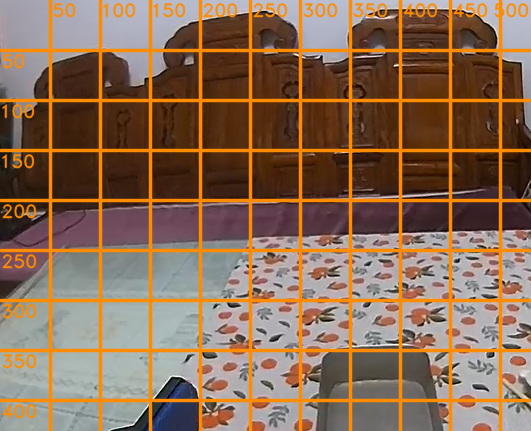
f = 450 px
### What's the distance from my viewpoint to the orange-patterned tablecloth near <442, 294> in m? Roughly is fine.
0.7 m.

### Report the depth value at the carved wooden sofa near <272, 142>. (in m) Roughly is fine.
1.6 m.

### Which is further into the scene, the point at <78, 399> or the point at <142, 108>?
The point at <142, 108>.

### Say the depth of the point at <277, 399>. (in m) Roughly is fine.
0.5 m.

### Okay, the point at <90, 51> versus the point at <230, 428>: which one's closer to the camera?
The point at <230, 428>.

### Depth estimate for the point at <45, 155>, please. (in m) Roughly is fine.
1.9 m.

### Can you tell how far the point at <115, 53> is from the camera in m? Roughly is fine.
1.8 m.

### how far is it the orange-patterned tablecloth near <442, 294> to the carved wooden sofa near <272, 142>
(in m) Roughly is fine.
1.0 m.

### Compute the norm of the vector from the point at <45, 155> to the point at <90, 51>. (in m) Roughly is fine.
0.5 m.

